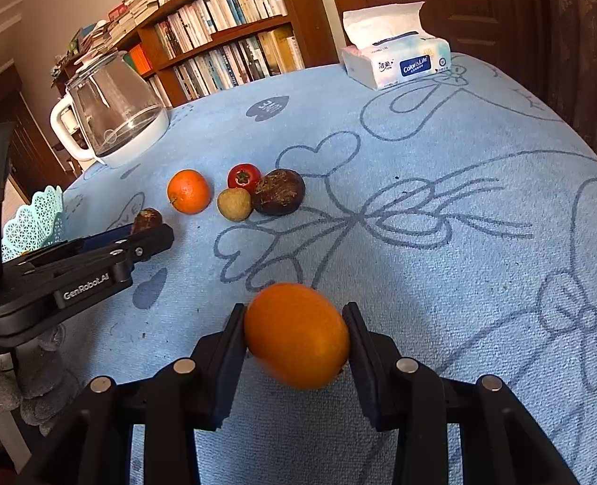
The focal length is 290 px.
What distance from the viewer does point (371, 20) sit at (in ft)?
0.928

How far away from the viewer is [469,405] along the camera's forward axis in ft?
0.206

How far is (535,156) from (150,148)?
1.591ft

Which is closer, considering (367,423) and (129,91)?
(367,423)

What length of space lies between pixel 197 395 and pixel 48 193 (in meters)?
0.430

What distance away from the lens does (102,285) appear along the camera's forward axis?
0.116 m

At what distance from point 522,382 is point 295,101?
14.66 inches

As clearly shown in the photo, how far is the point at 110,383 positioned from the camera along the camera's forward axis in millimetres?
64

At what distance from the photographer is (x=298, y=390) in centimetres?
12.5

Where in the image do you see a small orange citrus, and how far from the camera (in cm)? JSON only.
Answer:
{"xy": [297, 336], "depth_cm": 9.6}

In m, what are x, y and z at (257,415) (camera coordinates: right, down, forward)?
(-0.020, 0.083, 0.121)

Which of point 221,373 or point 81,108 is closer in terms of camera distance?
point 221,373

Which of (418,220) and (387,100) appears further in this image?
(387,100)

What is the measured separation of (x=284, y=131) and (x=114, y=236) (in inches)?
7.80

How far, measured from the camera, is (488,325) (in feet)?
0.379

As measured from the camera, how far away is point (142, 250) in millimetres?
166

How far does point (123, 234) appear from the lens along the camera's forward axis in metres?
0.203

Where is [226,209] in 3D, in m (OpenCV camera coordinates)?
(-0.053, -0.025, 0.209)
